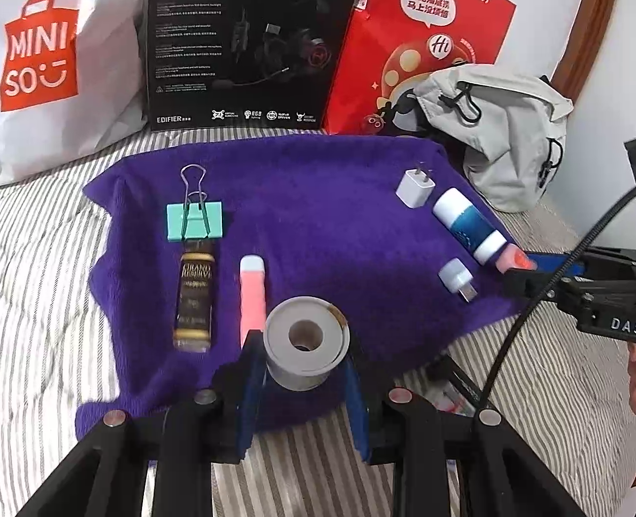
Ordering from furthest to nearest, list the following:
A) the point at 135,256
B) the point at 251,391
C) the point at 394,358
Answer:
the point at 394,358
the point at 135,256
the point at 251,391

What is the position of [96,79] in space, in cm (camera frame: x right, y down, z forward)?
(-19.5, -16.3, 18.1)

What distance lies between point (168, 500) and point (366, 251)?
218 mm

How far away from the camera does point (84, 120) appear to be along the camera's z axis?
0.661 ft

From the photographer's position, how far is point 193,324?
0.16 meters

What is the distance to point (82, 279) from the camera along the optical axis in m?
0.17

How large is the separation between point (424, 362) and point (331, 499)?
4.28 inches

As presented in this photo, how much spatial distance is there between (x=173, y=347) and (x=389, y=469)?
147 millimetres

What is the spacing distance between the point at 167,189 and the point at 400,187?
0.22m

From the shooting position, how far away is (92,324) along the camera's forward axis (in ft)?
0.51

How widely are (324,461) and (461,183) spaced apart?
0.963 feet

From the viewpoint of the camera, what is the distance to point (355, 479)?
0.453 feet

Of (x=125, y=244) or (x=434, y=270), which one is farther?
(x=434, y=270)

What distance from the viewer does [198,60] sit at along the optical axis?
0.24m

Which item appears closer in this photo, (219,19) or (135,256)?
(135,256)

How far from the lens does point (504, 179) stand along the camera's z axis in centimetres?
31.5

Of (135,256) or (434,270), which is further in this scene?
(434,270)

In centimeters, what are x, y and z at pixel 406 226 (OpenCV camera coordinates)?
(8.2, -3.0, 27.2)

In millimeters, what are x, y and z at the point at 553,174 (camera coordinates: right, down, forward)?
(345, -122, 329)

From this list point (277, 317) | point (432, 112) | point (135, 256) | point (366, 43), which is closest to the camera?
point (277, 317)

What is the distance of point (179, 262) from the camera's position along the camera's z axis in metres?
0.19

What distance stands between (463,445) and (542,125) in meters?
0.35

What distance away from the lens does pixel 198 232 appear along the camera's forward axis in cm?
20.6
